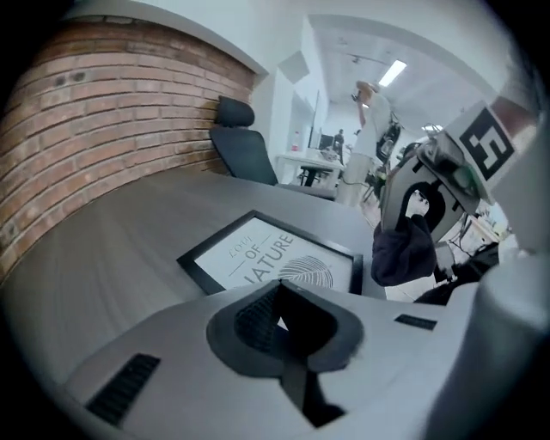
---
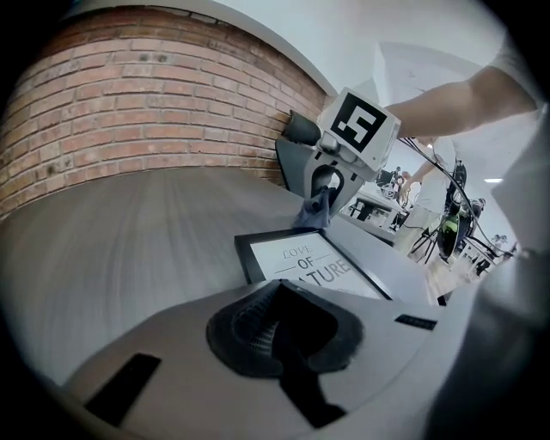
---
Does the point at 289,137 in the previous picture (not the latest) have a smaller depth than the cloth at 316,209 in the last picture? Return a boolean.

false

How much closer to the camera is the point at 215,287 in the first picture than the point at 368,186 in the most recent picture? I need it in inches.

40.1 inches

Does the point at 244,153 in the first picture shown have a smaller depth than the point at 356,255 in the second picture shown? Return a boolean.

false

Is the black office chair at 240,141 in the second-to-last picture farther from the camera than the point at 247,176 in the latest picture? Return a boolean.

true

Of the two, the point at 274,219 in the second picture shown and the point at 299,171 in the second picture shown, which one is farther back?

the point at 299,171 in the second picture shown

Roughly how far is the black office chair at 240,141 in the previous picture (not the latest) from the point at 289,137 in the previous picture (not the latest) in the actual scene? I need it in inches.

about 30.2 inches

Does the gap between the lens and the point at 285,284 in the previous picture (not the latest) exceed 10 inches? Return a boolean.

false

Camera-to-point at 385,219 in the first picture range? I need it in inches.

about 5.0 inches

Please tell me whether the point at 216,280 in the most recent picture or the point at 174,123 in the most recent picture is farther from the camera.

the point at 174,123 in the most recent picture

